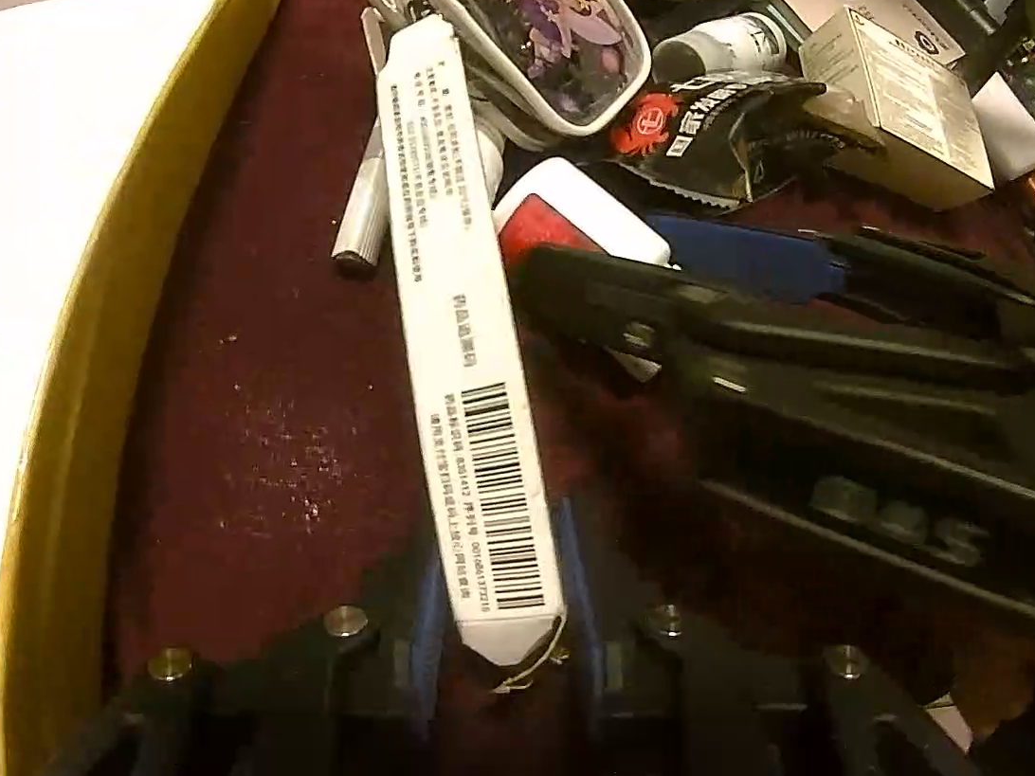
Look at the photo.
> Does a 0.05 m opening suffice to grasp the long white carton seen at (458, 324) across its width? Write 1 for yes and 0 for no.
1
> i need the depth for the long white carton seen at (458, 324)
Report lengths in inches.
Looks like 4.1 in.
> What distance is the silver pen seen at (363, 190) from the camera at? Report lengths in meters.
0.149 m.
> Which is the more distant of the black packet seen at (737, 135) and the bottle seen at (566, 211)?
I'd go with the black packet.
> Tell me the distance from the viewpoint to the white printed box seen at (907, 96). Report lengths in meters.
That's 0.210 m.
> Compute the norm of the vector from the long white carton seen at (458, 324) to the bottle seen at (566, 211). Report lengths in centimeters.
Approximately 4.6 cm.
